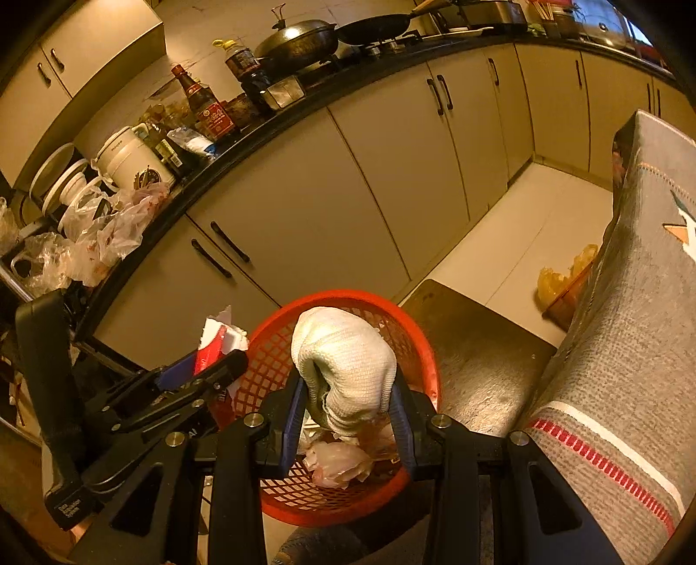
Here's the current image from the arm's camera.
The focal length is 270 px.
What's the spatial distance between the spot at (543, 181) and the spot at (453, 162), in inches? 28.2 inches
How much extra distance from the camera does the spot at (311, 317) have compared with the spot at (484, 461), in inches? 2.2 inches
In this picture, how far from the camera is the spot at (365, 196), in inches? 26.7 inches
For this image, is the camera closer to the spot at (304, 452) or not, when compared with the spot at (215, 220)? Yes
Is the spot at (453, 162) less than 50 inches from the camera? Yes
